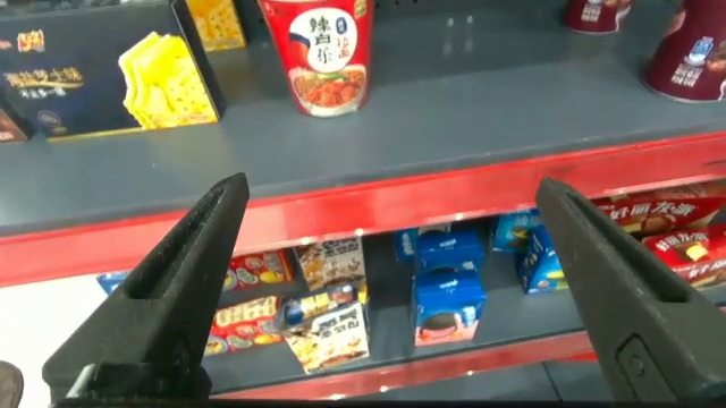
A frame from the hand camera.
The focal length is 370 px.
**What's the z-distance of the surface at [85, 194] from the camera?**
Close to 0.281 m.

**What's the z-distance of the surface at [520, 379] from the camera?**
Close to 0.830 m.

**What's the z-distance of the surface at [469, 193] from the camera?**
Close to 0.283 m.

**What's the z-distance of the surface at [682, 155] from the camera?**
Close to 0.296 m.

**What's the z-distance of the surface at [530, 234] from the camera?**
Close to 0.606 m.

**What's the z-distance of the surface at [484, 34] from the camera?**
Close to 0.424 m.

